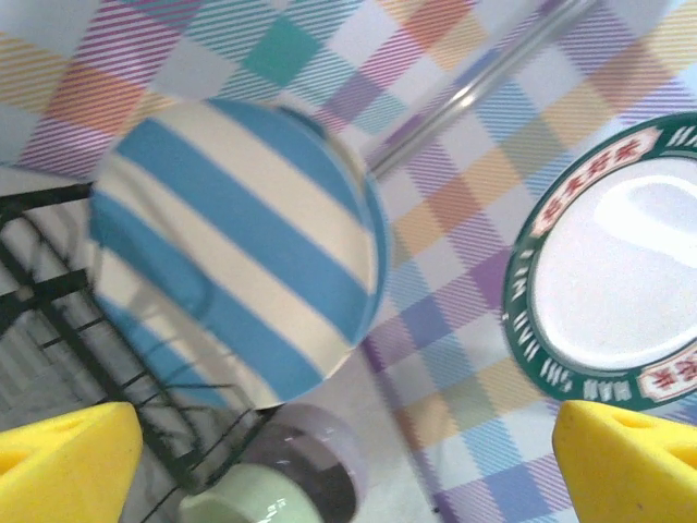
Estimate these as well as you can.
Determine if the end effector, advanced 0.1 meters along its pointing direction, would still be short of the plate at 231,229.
Yes.
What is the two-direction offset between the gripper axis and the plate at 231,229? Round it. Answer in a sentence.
It's 0.07 meters left and 0.03 meters down in the gripper's frame.
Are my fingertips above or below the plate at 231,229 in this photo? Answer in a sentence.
In the photo, the fingertips are below the plate at 231,229.
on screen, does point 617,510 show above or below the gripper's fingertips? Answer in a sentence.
Point 617,510 appears below the gripper's fingertips in the camera image.
